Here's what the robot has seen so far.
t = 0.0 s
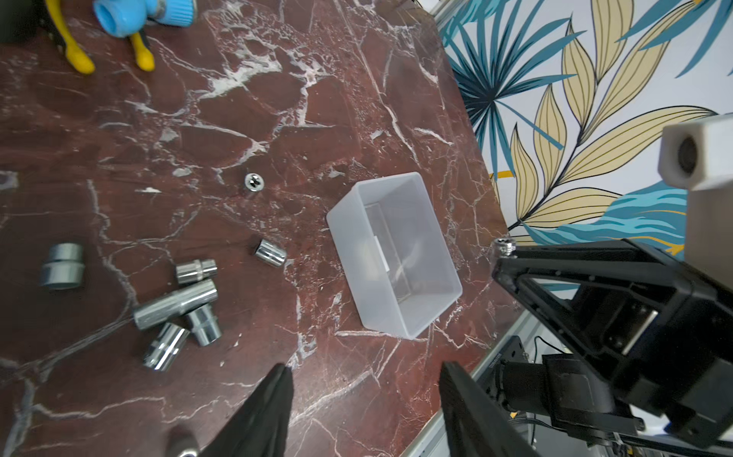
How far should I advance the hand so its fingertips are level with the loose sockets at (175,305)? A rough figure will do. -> roughly 3 inches
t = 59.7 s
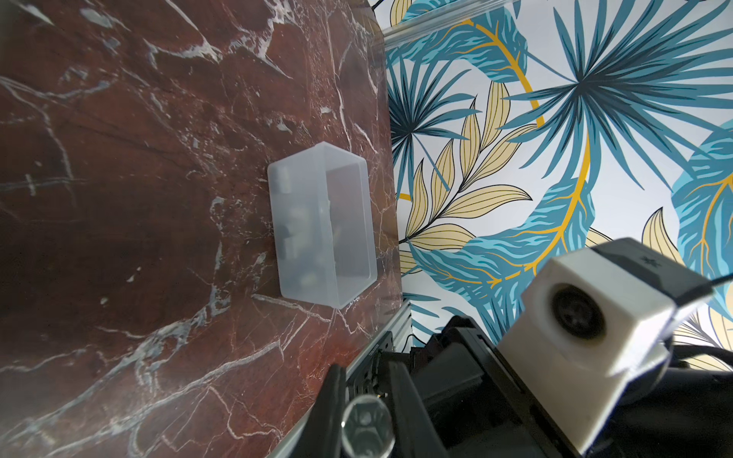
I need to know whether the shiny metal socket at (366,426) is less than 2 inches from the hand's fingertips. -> yes
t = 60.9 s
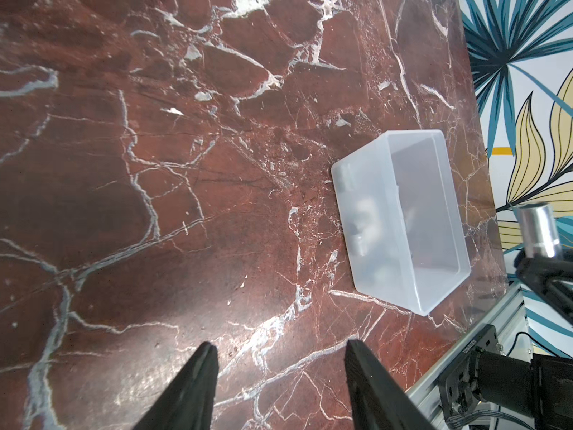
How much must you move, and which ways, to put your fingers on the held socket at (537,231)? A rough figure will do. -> right 7 inches / up 0 inches / forward 3 inches
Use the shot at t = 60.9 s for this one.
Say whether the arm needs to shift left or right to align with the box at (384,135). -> right
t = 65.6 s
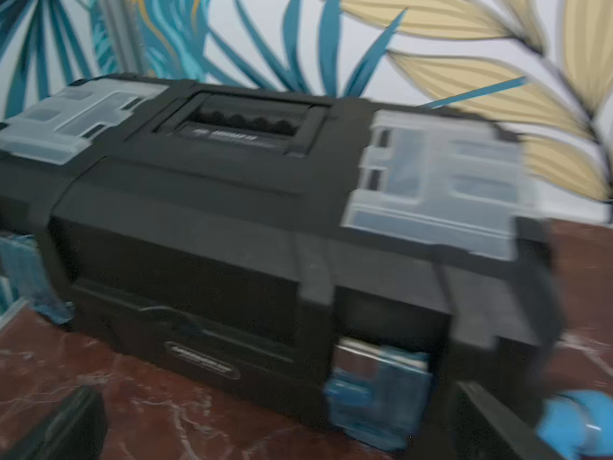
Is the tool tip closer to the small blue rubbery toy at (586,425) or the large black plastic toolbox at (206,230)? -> the large black plastic toolbox
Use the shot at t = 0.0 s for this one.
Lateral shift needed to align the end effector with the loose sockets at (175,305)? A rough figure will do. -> left 5 inches
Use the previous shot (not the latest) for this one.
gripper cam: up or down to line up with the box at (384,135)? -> up
